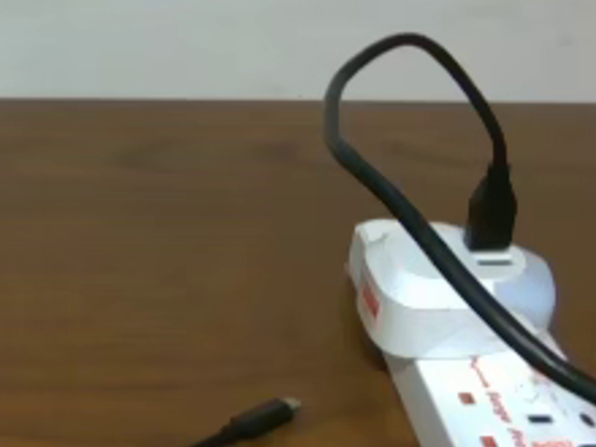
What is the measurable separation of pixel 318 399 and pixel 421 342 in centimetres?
4.6

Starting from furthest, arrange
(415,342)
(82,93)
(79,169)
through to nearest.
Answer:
(82,93)
(79,169)
(415,342)

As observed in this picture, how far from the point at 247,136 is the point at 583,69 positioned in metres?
0.248

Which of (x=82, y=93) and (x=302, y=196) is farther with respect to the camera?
(x=82, y=93)

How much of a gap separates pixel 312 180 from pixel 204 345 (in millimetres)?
172

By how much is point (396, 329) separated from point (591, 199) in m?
0.232

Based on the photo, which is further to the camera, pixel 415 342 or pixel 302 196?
pixel 302 196

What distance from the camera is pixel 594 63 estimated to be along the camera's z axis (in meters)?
0.666

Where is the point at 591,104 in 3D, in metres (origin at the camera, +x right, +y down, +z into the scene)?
(0.199, -0.084, 0.679)

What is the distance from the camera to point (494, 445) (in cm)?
32.3

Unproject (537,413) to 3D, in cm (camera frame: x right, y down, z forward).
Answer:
(8.2, 6.8, 34.0)

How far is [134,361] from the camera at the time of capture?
369mm

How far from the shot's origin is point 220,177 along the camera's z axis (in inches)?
20.54

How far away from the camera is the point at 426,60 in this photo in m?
0.642

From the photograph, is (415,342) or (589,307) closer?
(415,342)

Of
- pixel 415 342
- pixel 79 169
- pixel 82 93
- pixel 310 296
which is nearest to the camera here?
pixel 415 342

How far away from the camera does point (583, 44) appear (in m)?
0.657

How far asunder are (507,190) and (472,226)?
1.9cm

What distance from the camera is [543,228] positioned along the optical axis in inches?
20.22

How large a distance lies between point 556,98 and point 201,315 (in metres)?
0.373

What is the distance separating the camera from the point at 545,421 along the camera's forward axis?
336 mm

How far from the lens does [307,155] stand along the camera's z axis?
1.833ft

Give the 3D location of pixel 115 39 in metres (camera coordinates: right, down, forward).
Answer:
(-0.124, -0.126, 0.588)
